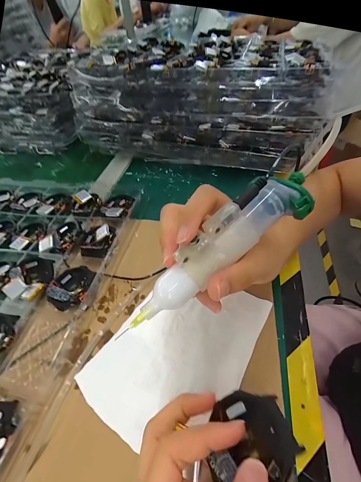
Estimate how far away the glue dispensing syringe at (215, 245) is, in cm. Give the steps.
Edge pixels: (115, 339), (312, 196)
Actual span ≈ 16.0 cm
Apparent span = sqrt((312 - 115)^2 + (339 - 196)^2) = 243 px
Focal length ≈ 230 px
Depth = focal length * actual span / apparent span = 230 * 16.0 / 243 = 15.1 cm
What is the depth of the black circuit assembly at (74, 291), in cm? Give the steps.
Edge pixels: (88, 268), (54, 306)
Actual span ≈ 6.0 cm
Apparent span = sqrt((88 - 54)^2 + (306 - 268)^2) = 51 px
Depth = focal length * actual span / apparent span = 230 * 6.0 / 51 = 27.1 cm
